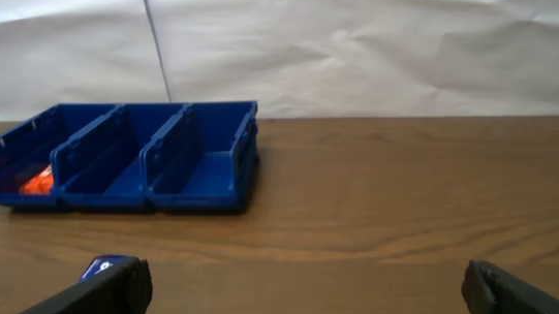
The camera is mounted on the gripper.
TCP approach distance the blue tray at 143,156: 236 millimetres
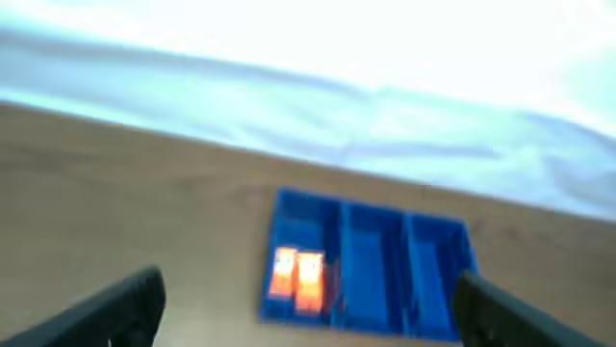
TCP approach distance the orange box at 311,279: 238 millimetres
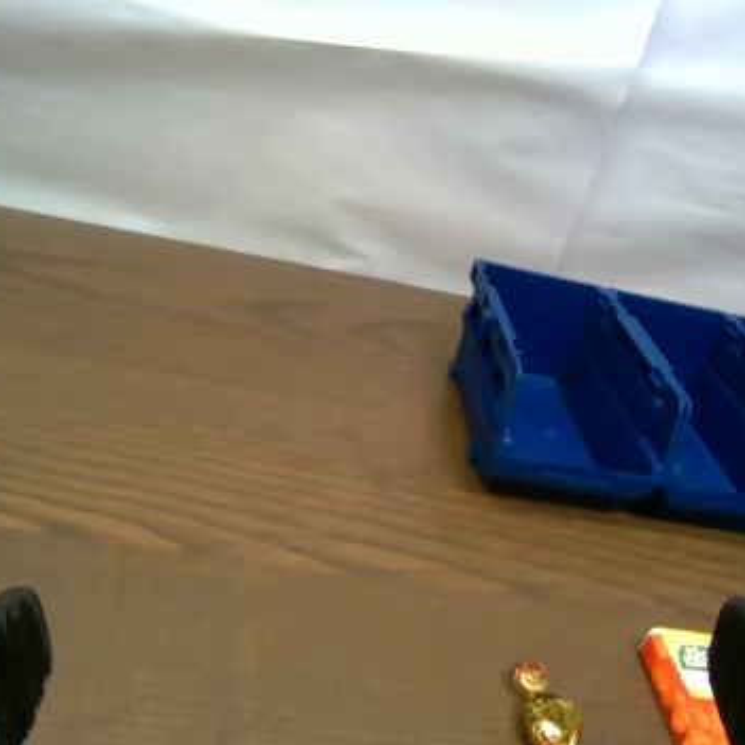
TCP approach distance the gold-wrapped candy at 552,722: 113 millimetres
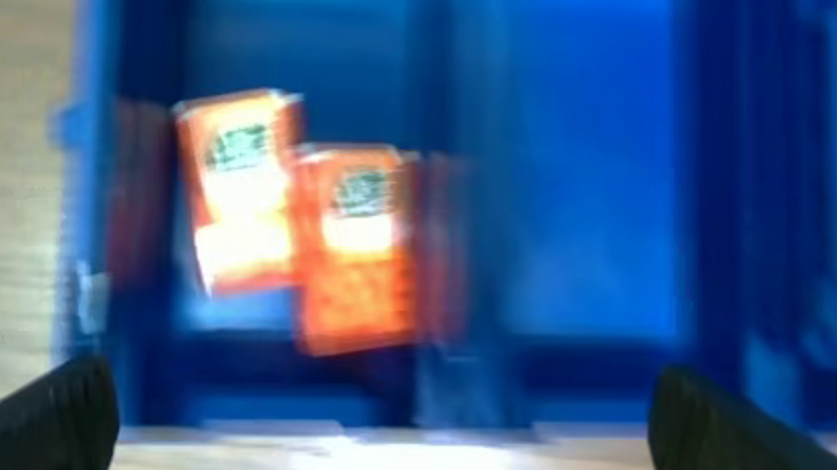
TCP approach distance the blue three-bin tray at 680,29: 172 millimetres
